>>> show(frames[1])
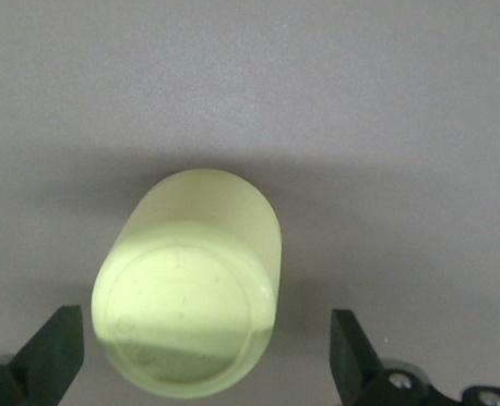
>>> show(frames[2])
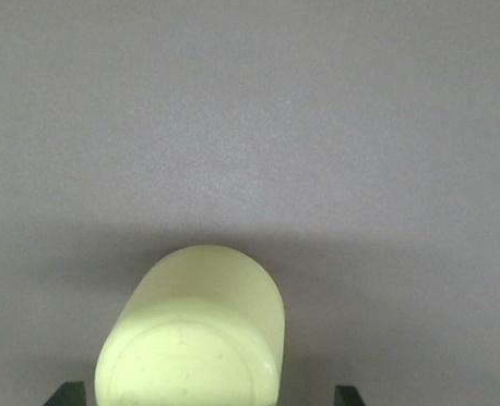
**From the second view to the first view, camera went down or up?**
down

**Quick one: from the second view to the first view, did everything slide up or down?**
up

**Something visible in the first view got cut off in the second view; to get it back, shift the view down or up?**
down

